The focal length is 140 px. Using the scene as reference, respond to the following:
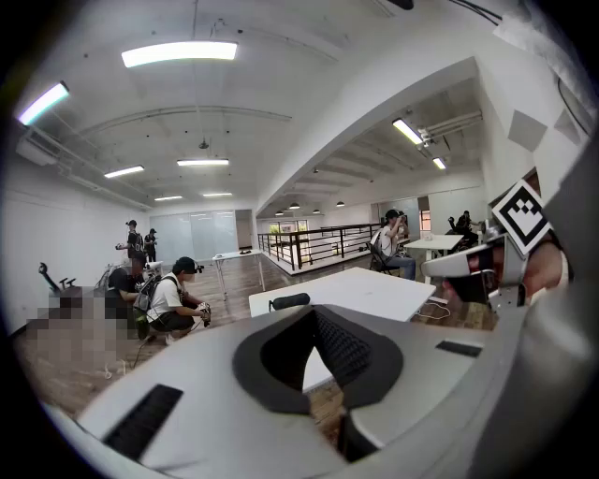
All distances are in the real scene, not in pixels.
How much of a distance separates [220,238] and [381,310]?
191.37 inches

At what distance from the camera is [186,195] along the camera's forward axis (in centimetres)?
377.3

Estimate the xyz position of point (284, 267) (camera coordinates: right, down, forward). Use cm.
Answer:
(-39.7, 63.8, 309.8)

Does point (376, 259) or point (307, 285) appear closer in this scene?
point (307, 285)

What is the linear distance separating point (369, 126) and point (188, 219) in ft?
17.043

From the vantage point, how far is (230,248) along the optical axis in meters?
4.388

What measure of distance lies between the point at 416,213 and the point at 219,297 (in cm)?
592.9

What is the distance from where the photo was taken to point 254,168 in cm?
397.6

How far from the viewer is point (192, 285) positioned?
7.780 ft

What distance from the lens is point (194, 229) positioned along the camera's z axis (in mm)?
3947

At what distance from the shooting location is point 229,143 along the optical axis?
8.406ft

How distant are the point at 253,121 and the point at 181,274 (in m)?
2.665

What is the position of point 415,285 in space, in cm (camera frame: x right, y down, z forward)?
(59.0, 24.9, 60.8)

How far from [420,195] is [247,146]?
17.376ft

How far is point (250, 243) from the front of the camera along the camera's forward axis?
4.572 meters

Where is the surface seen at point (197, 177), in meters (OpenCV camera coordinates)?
(-3.352, -1.968, 3.703)

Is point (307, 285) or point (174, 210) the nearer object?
point (307, 285)

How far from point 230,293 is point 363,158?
15.517 feet

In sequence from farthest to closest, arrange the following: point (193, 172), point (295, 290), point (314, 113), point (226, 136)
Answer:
point (193, 172)
point (226, 136)
point (314, 113)
point (295, 290)

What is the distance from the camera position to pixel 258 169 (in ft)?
13.323

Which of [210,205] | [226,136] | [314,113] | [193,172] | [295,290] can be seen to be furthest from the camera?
[210,205]

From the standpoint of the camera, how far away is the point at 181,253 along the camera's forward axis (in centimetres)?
372.8
